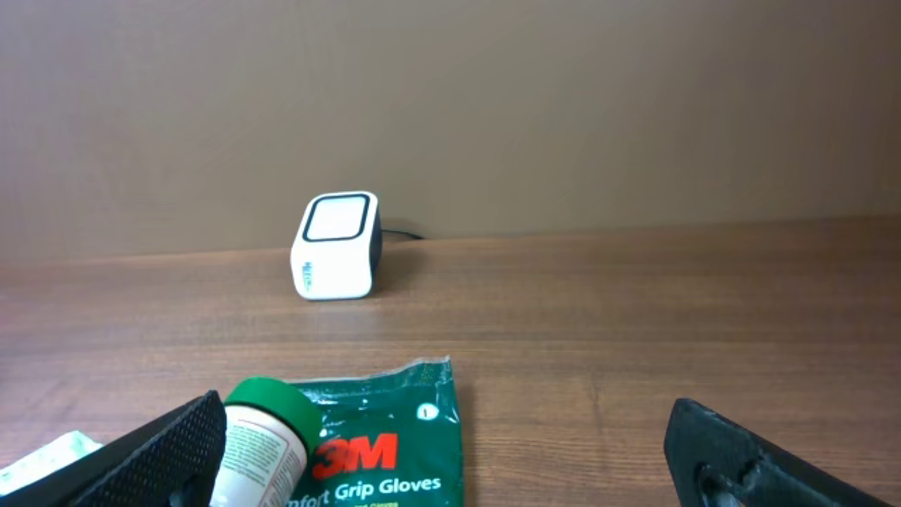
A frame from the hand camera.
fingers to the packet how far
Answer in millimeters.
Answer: 222 mm.
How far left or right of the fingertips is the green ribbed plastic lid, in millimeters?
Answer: 113 mm to the left.
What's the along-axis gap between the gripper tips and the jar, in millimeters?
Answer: 126 mm.
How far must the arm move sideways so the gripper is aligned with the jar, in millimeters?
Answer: 101 mm to the left.
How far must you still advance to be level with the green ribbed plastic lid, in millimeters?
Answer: 146 mm.
